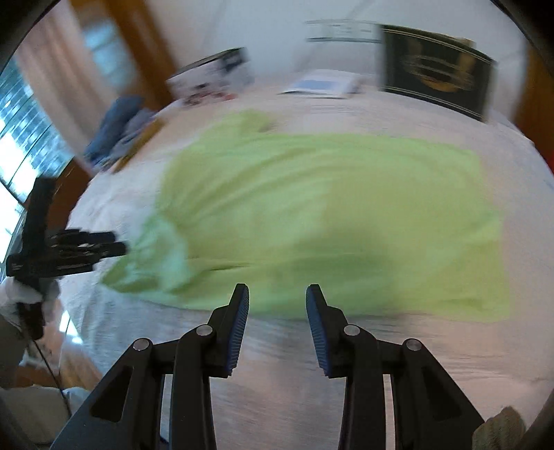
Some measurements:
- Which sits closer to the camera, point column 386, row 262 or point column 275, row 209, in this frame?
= point column 386, row 262
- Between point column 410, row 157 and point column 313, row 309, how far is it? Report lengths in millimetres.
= 283
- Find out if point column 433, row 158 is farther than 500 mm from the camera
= nope
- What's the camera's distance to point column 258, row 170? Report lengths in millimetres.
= 293
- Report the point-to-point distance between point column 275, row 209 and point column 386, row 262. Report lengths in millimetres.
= 139
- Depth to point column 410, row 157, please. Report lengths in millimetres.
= 256
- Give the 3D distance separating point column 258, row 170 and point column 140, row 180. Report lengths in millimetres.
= 294
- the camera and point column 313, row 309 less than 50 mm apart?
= nope
